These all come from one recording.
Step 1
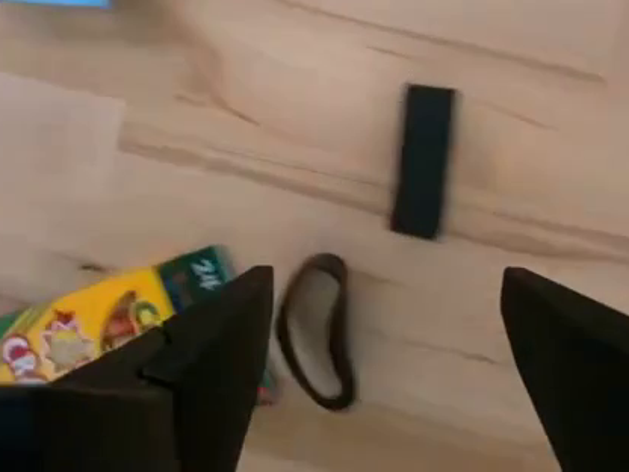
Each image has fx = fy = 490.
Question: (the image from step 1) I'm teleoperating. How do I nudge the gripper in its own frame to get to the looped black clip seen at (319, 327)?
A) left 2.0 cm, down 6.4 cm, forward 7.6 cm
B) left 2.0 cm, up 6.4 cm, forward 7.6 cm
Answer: A

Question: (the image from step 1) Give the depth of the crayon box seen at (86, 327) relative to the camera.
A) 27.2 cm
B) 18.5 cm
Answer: B

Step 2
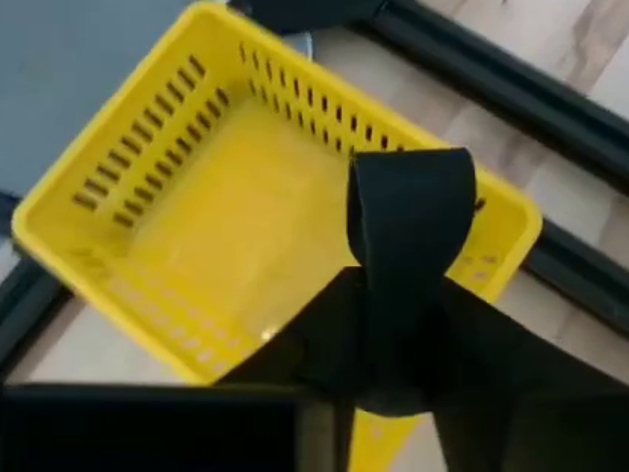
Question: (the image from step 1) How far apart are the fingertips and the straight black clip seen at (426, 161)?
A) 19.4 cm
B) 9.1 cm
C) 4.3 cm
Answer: B

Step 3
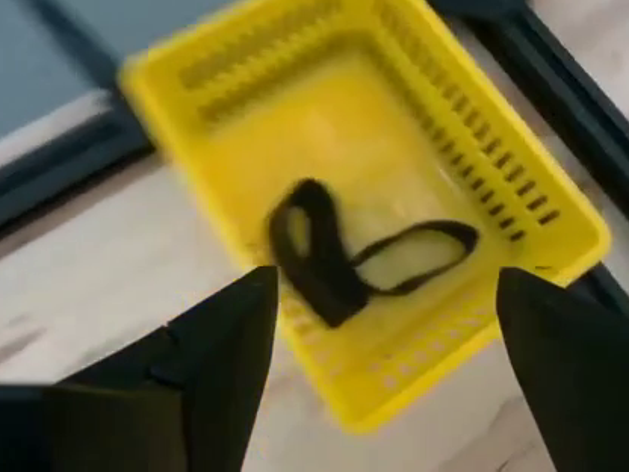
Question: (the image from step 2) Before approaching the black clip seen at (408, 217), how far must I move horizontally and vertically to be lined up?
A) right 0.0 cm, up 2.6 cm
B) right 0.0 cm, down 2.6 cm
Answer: A

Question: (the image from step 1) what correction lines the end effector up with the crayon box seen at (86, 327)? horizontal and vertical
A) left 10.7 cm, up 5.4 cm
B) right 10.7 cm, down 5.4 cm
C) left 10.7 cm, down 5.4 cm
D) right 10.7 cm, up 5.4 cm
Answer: C

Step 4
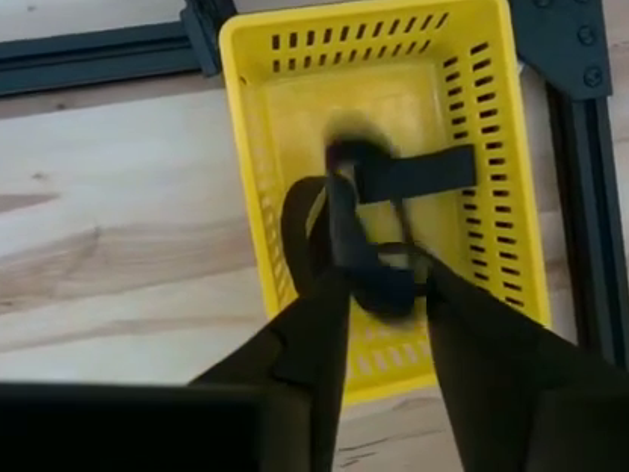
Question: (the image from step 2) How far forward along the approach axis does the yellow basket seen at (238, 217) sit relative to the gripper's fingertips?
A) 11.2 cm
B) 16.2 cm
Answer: A

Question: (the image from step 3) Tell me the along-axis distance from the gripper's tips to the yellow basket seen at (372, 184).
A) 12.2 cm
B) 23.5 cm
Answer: A

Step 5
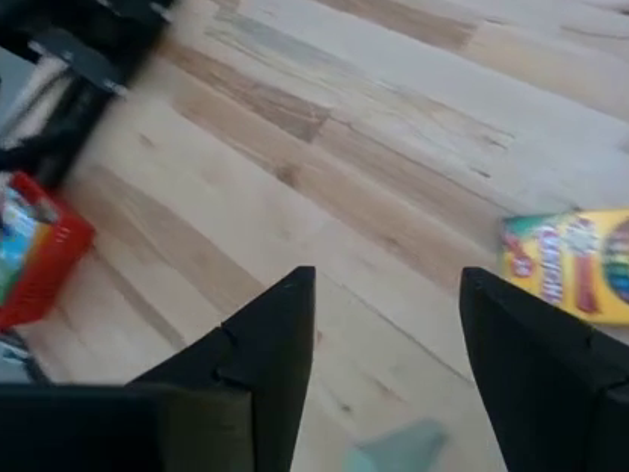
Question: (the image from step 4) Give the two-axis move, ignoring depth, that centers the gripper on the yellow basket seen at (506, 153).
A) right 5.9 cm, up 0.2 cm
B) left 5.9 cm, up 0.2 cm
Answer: A

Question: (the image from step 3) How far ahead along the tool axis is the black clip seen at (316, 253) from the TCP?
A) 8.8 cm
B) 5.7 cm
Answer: A

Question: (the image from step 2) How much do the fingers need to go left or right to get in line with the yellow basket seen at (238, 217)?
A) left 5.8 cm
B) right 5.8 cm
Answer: A

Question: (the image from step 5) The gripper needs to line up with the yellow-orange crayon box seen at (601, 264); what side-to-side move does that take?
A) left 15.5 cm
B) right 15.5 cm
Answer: B

